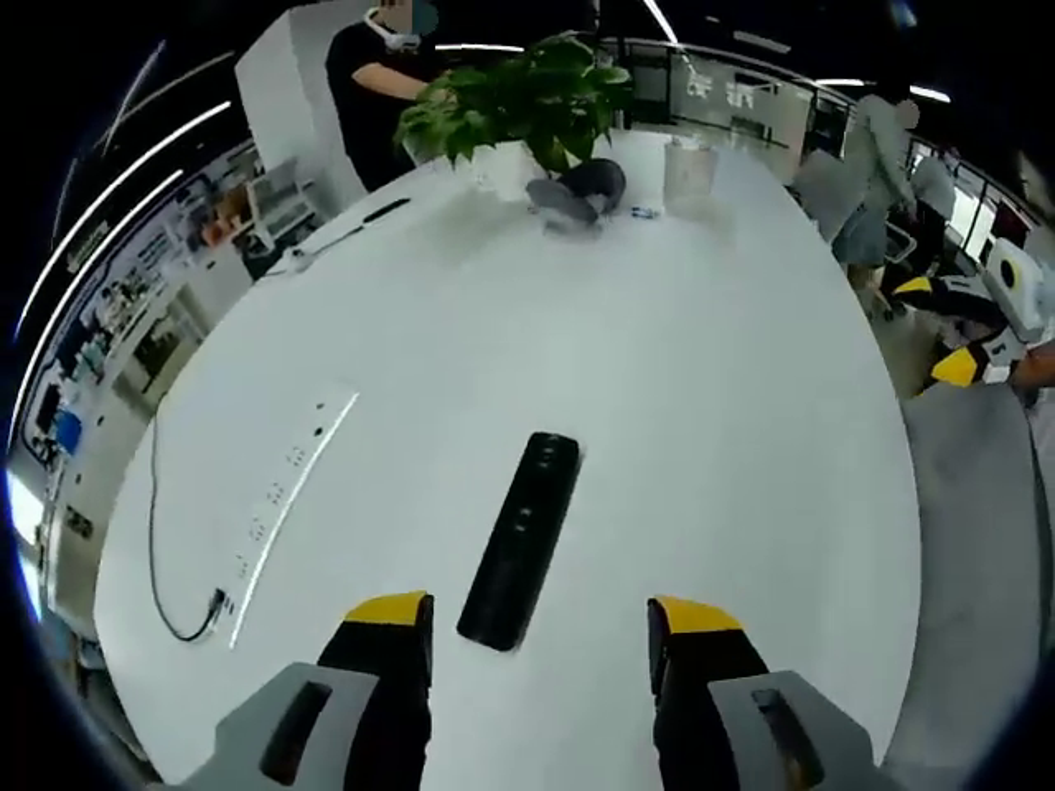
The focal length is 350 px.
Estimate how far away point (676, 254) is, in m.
0.397
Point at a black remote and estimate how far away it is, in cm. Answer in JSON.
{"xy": [503, 594], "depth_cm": 19.3}
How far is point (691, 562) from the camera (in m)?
0.202
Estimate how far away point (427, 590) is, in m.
0.206
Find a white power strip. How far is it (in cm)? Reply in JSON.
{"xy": [323, 412], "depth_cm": 30.1}
